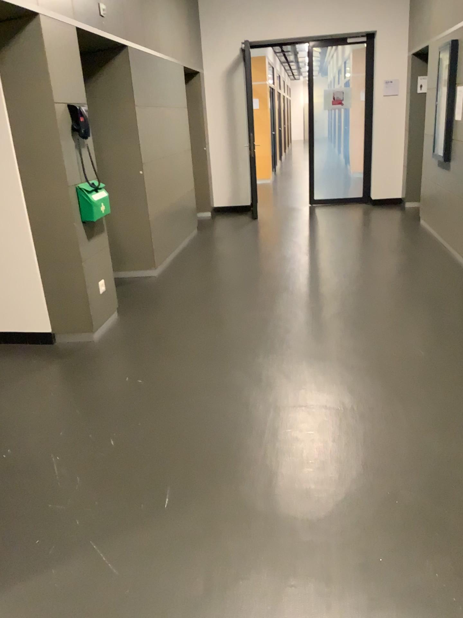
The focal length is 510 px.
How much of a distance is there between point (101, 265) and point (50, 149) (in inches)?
36.4

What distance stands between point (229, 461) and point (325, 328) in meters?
1.56

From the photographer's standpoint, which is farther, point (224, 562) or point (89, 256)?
point (89, 256)

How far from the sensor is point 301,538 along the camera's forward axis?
72.2 inches

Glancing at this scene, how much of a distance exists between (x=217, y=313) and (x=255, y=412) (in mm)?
1458

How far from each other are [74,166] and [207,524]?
2.45m

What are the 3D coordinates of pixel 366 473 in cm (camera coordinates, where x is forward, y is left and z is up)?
(214, -57, -71)

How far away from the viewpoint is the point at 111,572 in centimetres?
175

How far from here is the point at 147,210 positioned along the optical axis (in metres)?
4.90

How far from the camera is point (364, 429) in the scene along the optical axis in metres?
2.43

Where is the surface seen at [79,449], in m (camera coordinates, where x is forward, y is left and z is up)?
(2.44, 0.72, -0.70)

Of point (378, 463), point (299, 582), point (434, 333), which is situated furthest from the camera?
point (434, 333)

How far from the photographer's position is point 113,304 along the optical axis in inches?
160

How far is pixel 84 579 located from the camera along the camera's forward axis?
1.73 metres

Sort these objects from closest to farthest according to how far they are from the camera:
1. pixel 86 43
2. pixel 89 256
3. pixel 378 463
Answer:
pixel 378 463
pixel 89 256
pixel 86 43

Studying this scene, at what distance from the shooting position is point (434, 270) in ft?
15.2

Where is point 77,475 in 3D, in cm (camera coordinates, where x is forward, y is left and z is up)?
(225, 67, -76)

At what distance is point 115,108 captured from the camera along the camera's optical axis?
4.65 metres

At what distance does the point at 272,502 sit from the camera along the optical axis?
6.62 feet

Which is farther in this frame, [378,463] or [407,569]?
[378,463]

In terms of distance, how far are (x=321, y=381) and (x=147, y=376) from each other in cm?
103

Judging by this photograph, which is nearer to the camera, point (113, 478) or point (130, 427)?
point (113, 478)

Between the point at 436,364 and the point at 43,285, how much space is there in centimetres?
261
